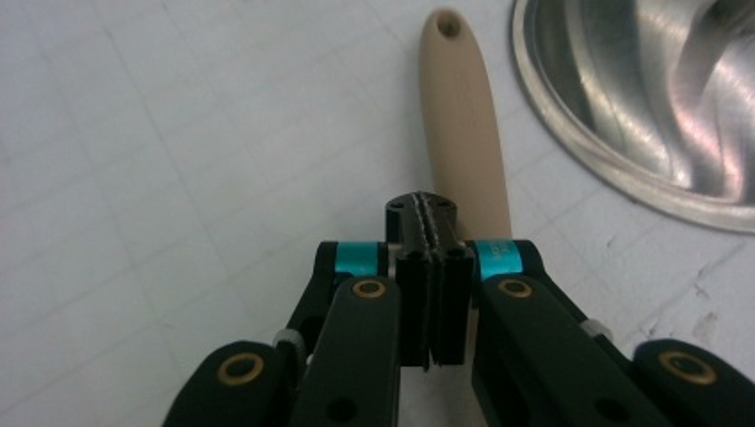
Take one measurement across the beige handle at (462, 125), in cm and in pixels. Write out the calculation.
True size ≈ 2.2 cm
Opposite edges: (426, 131), (495, 120)
Size in pixels = sqrt((495 - 426)^2 + (131 - 120)^2) = 70 px
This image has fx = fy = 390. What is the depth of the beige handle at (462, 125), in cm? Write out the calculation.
Distance from the camera = focal length * true size / size in pixels = 390 * 2.2 / 70 = 12.3 cm
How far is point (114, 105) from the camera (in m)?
0.140
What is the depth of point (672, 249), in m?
0.122
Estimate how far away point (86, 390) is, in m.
0.107
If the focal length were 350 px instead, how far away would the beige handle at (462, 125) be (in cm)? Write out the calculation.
Distance from the camera = focal length * true size / size in pixels = 350 * 2.2 / 70 = 11.0 cm
